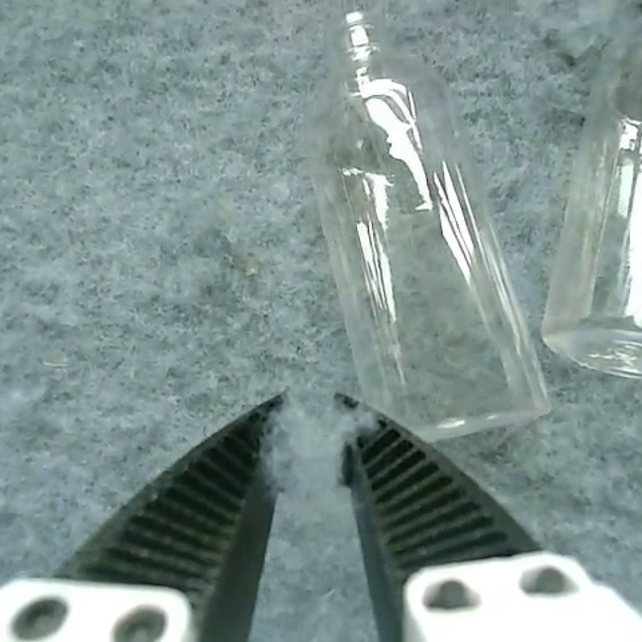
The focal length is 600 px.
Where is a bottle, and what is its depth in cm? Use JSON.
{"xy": [438, 331], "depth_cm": 16.8}
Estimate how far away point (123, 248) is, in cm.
17.4
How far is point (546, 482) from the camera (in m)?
0.159
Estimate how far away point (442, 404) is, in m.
0.164
